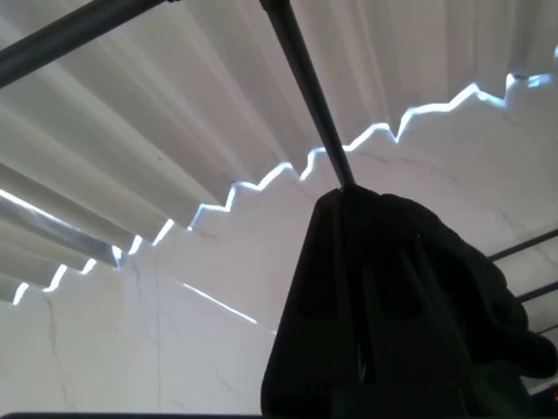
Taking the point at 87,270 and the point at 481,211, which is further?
the point at 87,270

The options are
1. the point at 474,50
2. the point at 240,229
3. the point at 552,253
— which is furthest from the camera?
the point at 240,229

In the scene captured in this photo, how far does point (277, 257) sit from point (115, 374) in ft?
2.404

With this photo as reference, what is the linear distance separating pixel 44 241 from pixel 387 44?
1.452 m

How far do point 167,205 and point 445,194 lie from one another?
40.82 inches

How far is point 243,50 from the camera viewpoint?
3.518ft

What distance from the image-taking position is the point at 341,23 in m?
1.075

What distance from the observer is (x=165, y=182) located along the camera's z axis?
1.429 m

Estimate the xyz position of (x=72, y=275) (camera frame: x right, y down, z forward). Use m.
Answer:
(-0.894, 0.286, 1.724)

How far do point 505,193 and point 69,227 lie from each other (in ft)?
5.230

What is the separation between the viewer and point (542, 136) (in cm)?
122.3

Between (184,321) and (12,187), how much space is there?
715mm

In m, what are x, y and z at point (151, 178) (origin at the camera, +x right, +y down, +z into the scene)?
(-0.449, -0.110, 1.391)

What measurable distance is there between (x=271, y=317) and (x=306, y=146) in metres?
0.657

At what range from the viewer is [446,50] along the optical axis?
3.964 ft

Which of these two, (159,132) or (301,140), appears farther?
(301,140)

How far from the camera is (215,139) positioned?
1324mm

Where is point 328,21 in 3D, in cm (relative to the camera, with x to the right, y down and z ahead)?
(14.1, -53.2, 106.1)

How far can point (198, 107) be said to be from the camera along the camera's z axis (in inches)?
46.96

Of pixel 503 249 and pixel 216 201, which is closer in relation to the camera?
pixel 503 249

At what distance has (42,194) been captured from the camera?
134.8 cm

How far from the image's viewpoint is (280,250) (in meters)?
1.409

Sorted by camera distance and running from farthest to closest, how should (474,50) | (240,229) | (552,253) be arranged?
(240,229)
(474,50)
(552,253)
